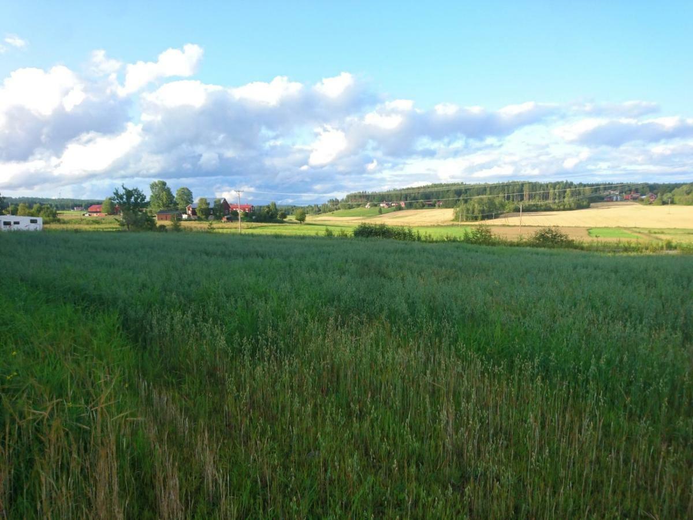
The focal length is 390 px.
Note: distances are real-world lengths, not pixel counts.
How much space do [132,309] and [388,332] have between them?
4535mm

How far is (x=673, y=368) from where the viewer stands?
464cm

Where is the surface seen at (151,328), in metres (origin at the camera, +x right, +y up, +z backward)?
(-3.18, -1.12, -6.33)

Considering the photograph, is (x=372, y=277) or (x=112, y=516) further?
(x=372, y=277)

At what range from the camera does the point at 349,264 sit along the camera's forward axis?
575 inches

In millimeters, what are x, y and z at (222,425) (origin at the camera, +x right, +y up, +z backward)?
(-1163, -1553, -3635)

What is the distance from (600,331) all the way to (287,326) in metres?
4.74

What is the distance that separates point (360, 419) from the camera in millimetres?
3801

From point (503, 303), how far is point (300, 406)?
5590mm

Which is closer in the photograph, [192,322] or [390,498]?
[390,498]

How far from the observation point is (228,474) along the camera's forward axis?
2918 millimetres

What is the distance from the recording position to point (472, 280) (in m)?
11.1

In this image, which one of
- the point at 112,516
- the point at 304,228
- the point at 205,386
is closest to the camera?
the point at 112,516

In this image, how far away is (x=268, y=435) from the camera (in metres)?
3.44

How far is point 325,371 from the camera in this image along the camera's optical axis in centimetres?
468

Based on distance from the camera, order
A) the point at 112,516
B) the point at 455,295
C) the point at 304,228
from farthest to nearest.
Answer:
the point at 304,228
the point at 455,295
the point at 112,516

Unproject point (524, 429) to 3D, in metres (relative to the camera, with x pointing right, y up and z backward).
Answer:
(1.62, -1.53, -3.52)

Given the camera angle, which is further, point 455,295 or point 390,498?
point 455,295

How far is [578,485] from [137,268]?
12.3m

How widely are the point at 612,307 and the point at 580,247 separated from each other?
129 feet

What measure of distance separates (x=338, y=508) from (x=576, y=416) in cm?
257

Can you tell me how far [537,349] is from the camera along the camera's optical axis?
5059mm

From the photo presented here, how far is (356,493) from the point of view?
278 centimetres
